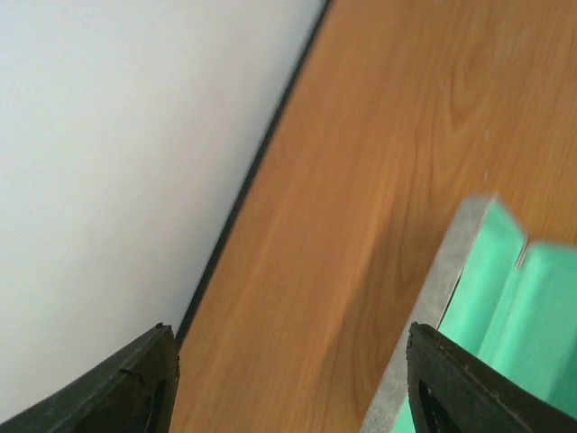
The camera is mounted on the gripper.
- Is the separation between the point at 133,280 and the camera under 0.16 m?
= no
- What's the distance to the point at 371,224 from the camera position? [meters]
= 0.303
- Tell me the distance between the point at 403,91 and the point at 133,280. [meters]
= 0.321
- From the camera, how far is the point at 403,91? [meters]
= 0.333
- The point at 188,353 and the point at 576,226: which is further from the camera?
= point at 188,353
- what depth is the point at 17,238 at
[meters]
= 0.268
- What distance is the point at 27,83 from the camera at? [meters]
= 0.252
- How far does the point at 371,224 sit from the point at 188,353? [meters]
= 0.228
